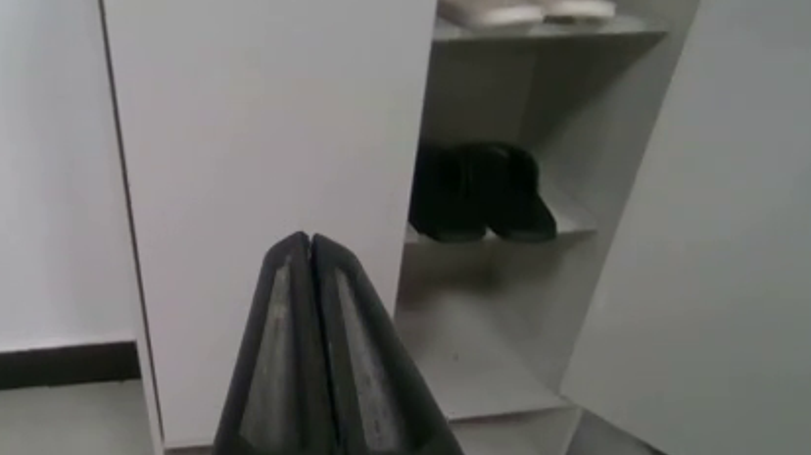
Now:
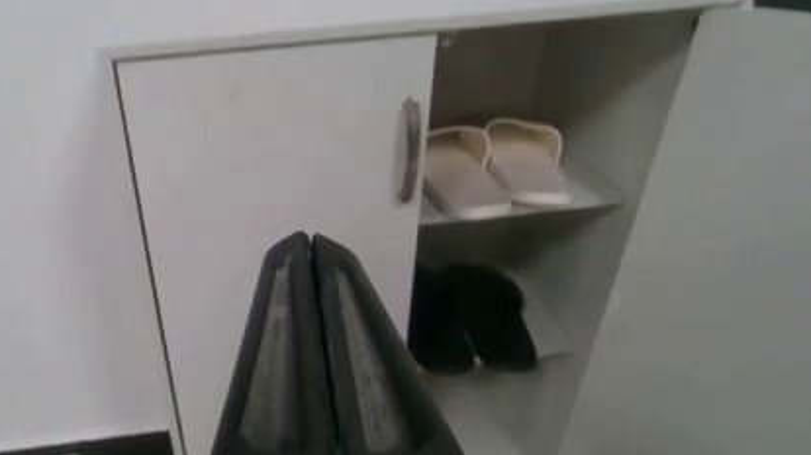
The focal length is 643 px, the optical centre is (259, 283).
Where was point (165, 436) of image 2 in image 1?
[131, 348]
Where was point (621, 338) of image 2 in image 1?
[659, 197]
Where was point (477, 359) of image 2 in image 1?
[489, 232]
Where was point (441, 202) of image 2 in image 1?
[459, 15]
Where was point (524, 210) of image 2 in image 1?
[556, 29]
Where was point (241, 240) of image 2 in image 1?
[220, 20]
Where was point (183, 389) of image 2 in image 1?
[145, 230]
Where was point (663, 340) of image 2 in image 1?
[710, 192]
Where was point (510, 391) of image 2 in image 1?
[517, 297]
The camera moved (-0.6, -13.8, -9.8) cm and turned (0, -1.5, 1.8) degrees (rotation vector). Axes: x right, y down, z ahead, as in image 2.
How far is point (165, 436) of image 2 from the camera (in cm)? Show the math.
In image 1: (131, 348)
Lens distortion: small
Without the rotation = (131, 348) rotated by (0, 1.5, -1.8) degrees = (151, 351)
Disparity in y = 351 - 436 = -85 px
Pixels from centre = 351 - 283 = 68 px
Depth = (focal length * move down - pixels from centre * move ahead) / disparity = (643 * (-13.8) - 68 * (-9.8)) / (-85) = (-8873.4 - (-666.4)) / (-85) = -8207 / (-85) = 96.6 cm
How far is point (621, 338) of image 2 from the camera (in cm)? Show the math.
In image 1: (659, 197)
Lens distortion: small
Without the rotation = (659, 197) rotated by (0, 1.5, -1.8) degrees = (680, 183)
Disparity in y = 183 - 338 = -155 px
Pixels from centre = 183 - 283 = -100 px
Depth = (focal length * move down - pixels from centre * move ahead) / disparity = (643 * (-13.8) - (-100) * (-9.8)) / (-155) = (-8873.4 - 980) / (-155) = -9853.4 / (-155) = 63.6 cm
